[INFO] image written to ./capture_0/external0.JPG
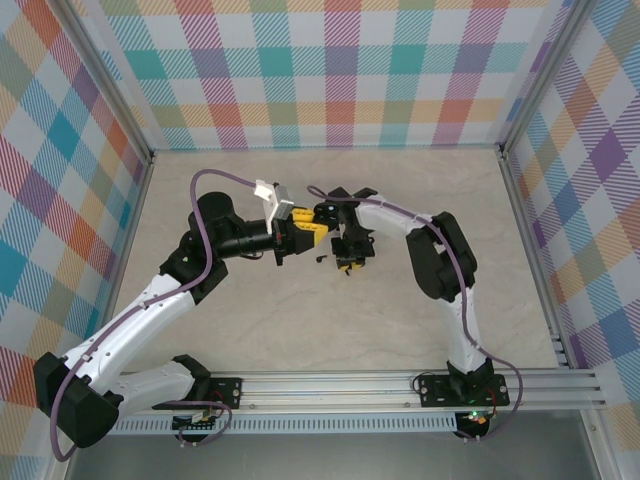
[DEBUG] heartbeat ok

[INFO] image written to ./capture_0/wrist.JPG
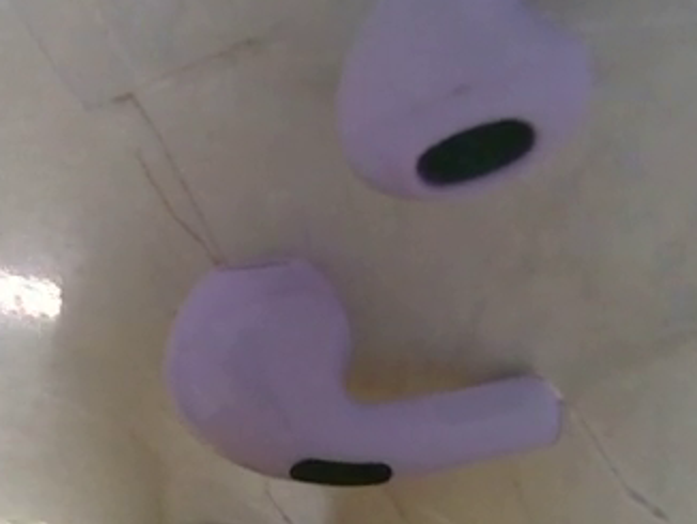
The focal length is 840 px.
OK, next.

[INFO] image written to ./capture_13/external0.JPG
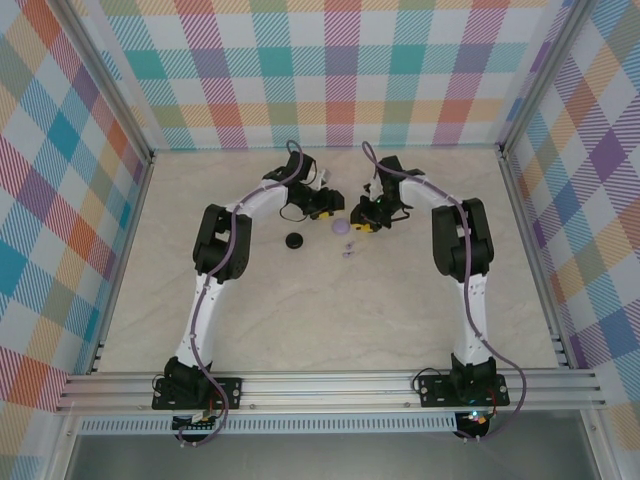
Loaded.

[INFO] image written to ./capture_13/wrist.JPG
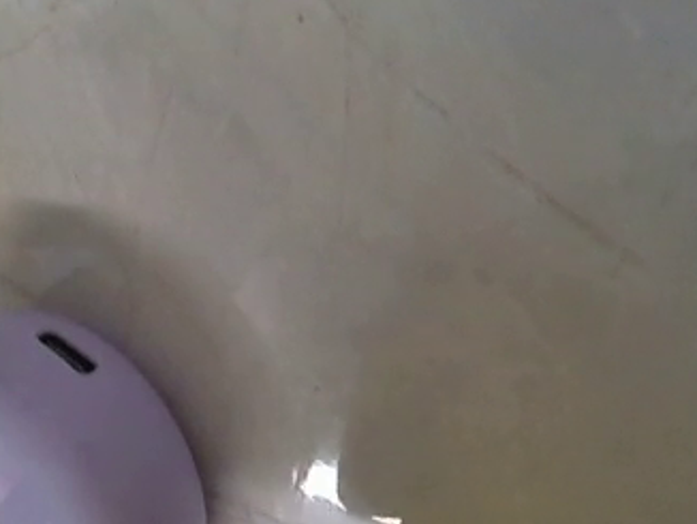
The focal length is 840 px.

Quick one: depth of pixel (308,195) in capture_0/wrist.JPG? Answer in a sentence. Pixel (308,195) in capture_0/wrist.JPG lies at roughly 6.7 cm from the camera.
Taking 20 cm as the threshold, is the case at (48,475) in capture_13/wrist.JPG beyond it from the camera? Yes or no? No
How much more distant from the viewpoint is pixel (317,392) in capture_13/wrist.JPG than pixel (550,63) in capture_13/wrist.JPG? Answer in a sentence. The depth of pixel (317,392) in capture_13/wrist.JPG minus the depth of pixel (550,63) in capture_13/wrist.JPG comes out to 2.2 cm.
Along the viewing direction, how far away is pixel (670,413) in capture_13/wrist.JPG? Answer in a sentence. Relative to the camera, pixel (670,413) in capture_13/wrist.JPG sits at a depth of 7.4 cm.
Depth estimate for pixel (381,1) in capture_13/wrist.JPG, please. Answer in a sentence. Pixel (381,1) in capture_13/wrist.JPG has a depth from the camera of 7.5 cm.
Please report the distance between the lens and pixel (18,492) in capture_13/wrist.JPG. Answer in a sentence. Relative to the camera, pixel (18,492) in capture_13/wrist.JPG sits at a depth of 9.2 cm.
